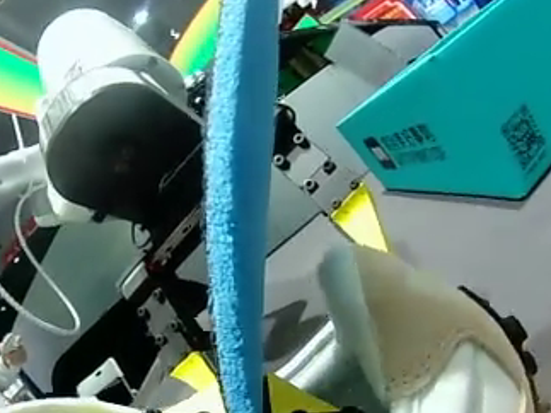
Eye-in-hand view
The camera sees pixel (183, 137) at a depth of 6.9 inches.
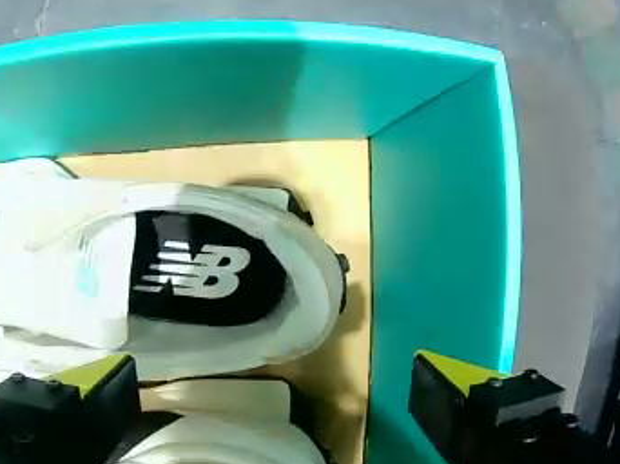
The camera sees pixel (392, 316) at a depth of 9.1 inches.
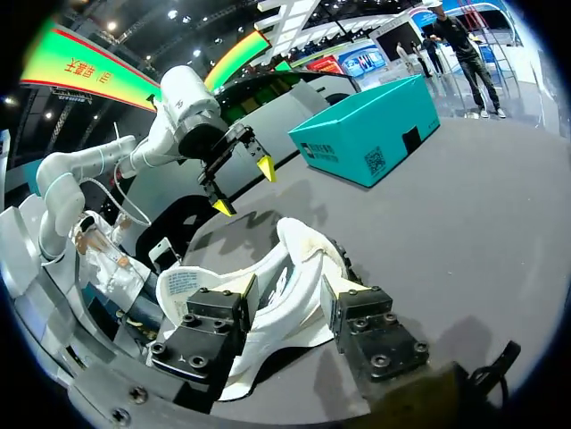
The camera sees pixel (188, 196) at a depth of 94.7 inches.
